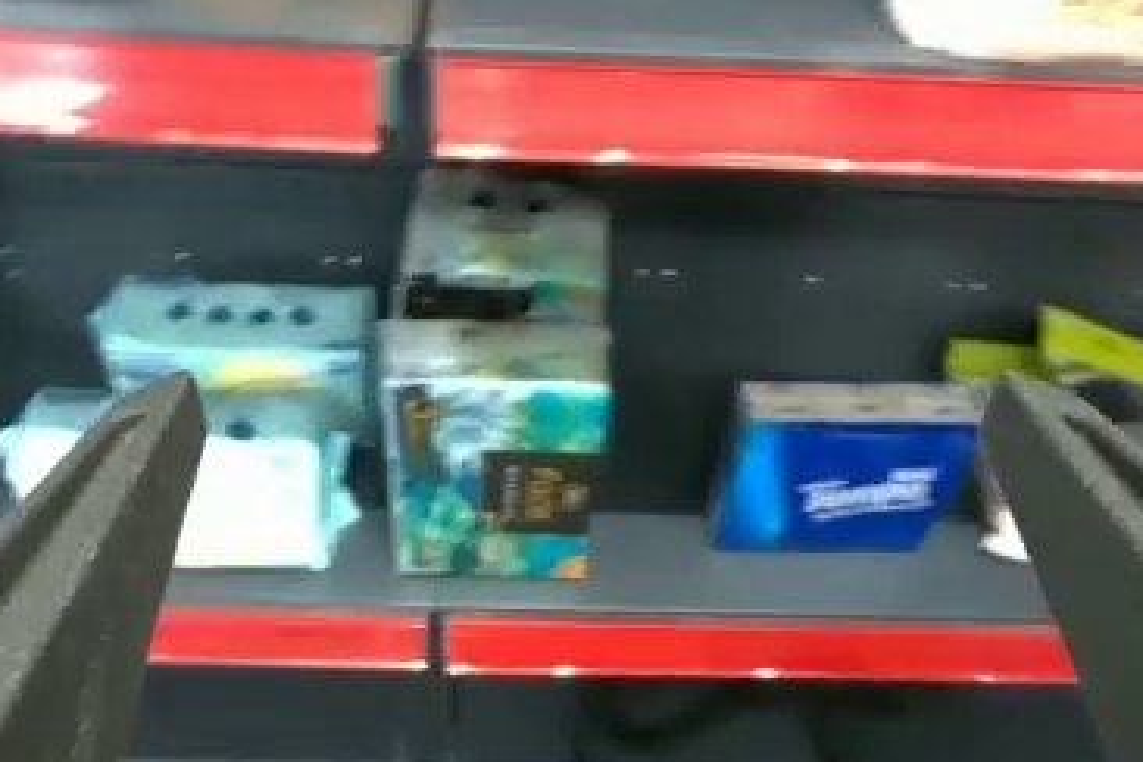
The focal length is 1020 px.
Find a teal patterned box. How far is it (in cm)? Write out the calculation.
Pixel: (501, 401)
Opposite edges: (388, 448), (604, 448)
Size in the image = 604 - 388 = 216 px
Actual size ~ 13.4 cm
Depth = focal length * actual size / size in the image = 1020 * 13.4 / 216 = 63.3 cm
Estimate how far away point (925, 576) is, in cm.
76.2
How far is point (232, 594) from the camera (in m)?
0.706
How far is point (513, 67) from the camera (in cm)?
42.7
